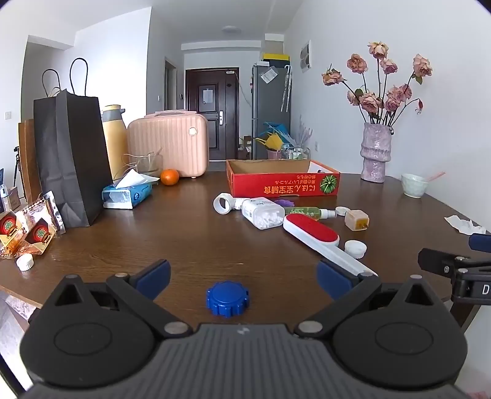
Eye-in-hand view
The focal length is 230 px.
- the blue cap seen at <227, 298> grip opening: 52mm.
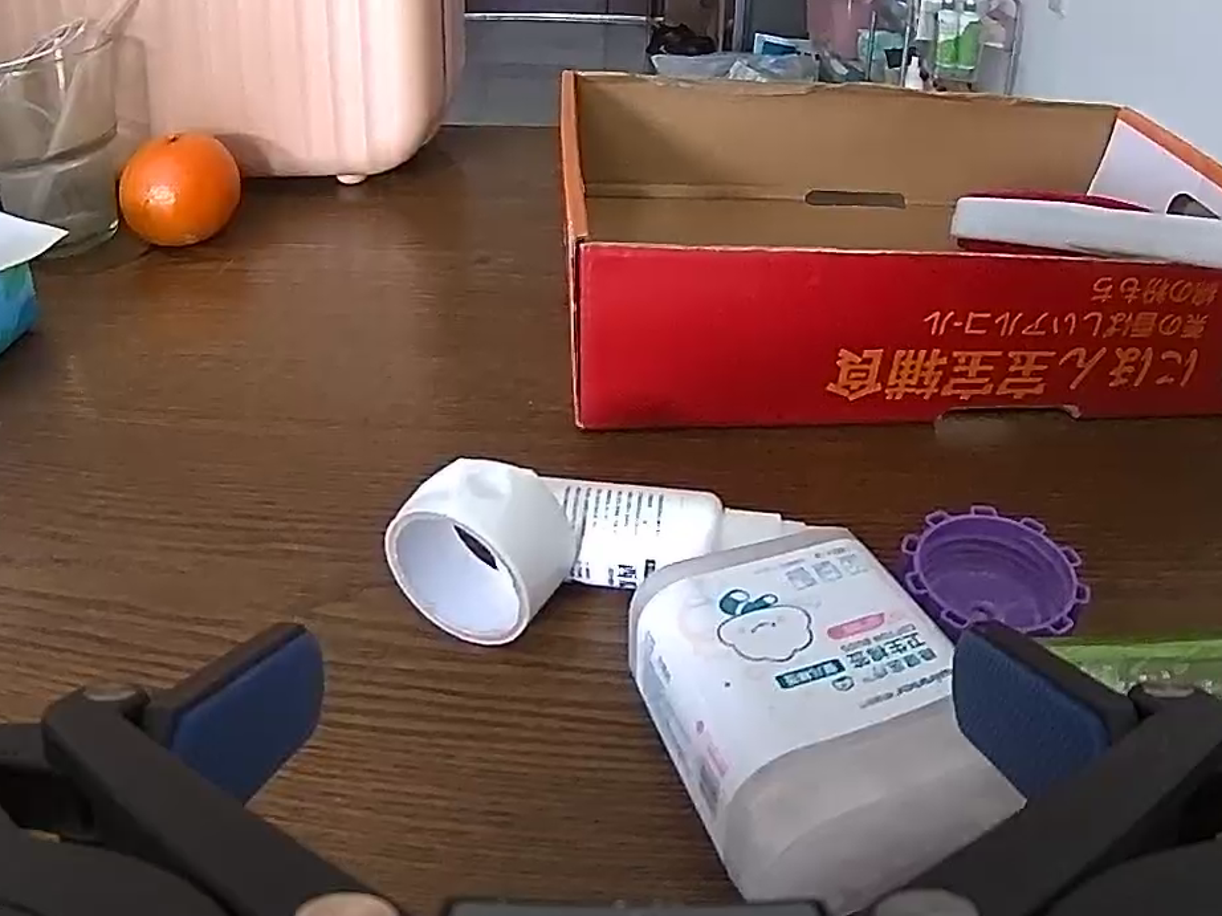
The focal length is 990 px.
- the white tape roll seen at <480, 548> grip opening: 43mm.
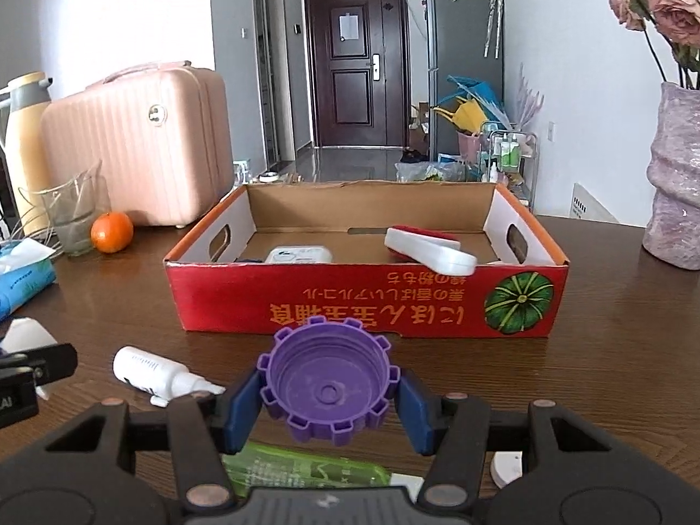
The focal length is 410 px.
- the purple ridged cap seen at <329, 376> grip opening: 46mm.
